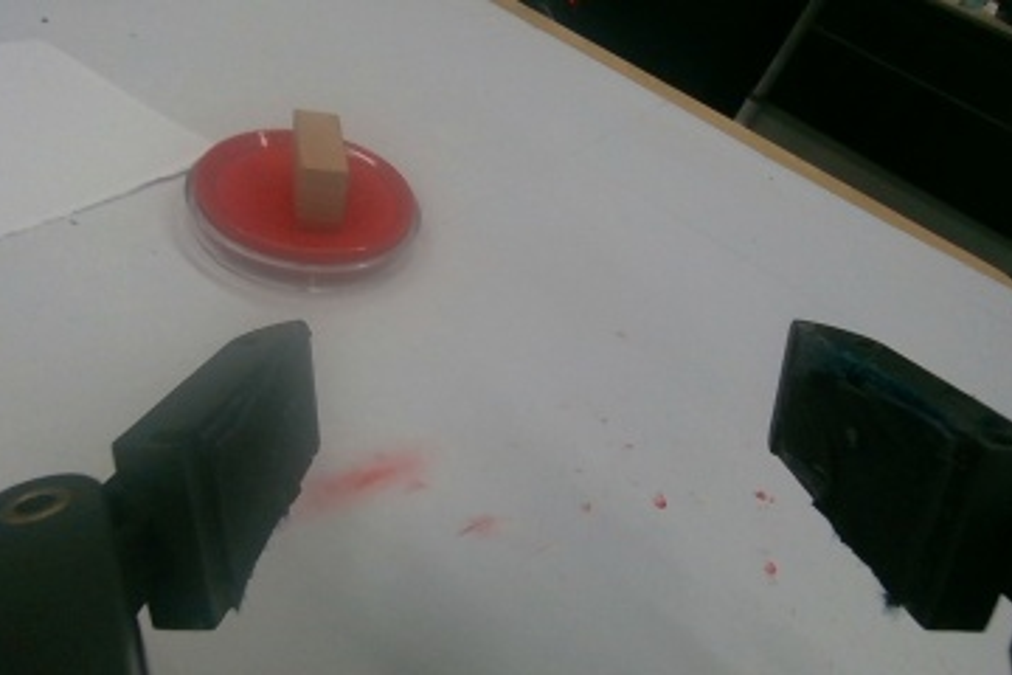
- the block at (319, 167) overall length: 1.6 inches.
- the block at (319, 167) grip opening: 0.6 inches.
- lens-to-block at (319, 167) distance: 7.4 inches.
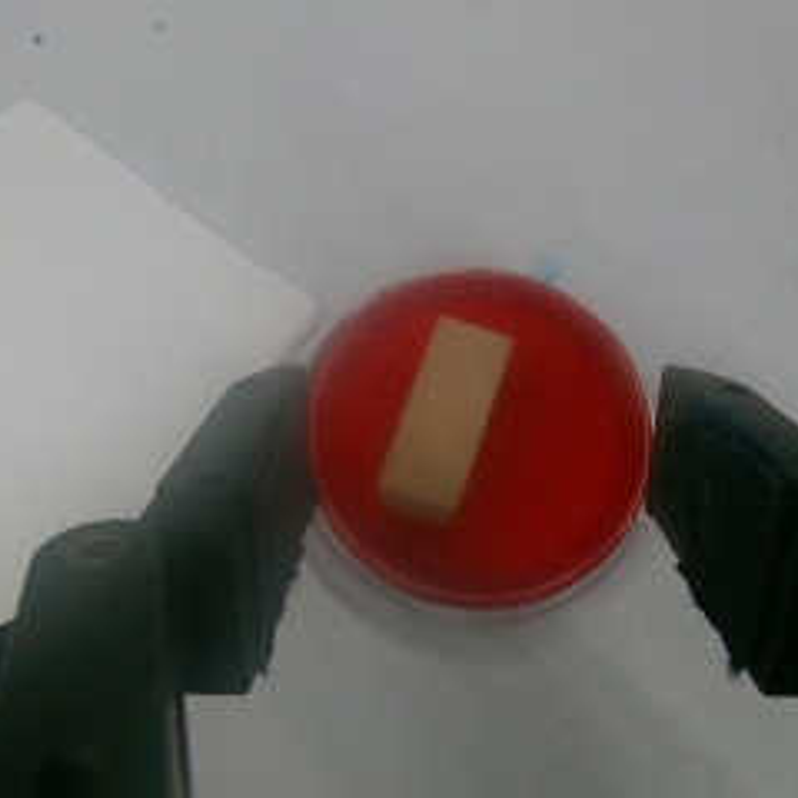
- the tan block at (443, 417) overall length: 1.5 inches.
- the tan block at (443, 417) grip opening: 0.6 inches.
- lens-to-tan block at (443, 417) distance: 5.3 inches.
